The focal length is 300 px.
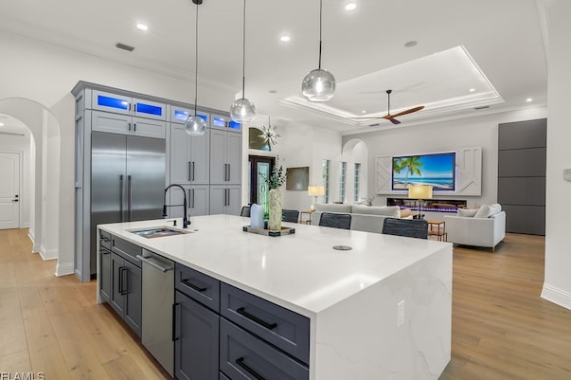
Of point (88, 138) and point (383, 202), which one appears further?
point (383, 202)

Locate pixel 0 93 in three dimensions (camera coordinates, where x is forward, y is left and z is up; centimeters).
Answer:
(365, 356, 121)

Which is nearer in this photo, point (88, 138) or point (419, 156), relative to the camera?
point (88, 138)

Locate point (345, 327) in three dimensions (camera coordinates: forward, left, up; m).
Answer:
(1.13, -0.23, -0.52)

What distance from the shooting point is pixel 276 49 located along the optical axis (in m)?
4.27

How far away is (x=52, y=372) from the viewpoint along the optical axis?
2.02 metres

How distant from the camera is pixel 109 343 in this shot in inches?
93.8

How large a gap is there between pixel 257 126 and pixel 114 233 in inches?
266

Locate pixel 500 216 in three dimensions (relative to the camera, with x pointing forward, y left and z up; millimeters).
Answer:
(5962, -4284, -528)

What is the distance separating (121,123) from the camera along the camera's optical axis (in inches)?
163

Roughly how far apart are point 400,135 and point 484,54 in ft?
16.3

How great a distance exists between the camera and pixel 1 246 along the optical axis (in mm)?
5859

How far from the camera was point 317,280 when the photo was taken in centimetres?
133

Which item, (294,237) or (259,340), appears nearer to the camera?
(259,340)

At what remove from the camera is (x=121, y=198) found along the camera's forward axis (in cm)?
413

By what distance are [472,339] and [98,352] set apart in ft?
9.73

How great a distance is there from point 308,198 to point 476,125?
5.11 m

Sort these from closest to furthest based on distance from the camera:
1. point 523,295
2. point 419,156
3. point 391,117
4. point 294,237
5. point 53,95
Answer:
point 294,237 < point 523,295 < point 53,95 < point 391,117 < point 419,156

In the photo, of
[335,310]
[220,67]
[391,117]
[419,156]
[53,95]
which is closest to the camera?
[335,310]

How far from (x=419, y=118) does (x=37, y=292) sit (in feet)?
30.3

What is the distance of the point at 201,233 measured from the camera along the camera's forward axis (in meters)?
2.60

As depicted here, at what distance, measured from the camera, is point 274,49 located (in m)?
4.26

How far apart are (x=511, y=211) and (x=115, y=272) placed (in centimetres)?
869
